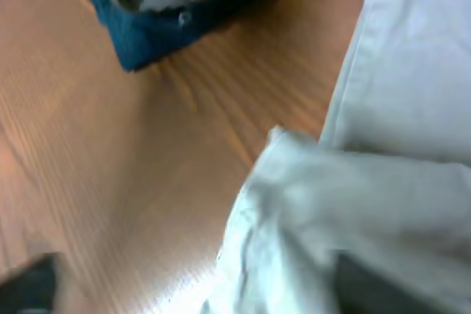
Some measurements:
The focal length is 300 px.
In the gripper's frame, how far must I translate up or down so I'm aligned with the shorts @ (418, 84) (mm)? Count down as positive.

-37

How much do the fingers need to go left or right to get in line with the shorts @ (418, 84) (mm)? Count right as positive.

+154

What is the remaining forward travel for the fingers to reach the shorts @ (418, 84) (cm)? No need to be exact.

14

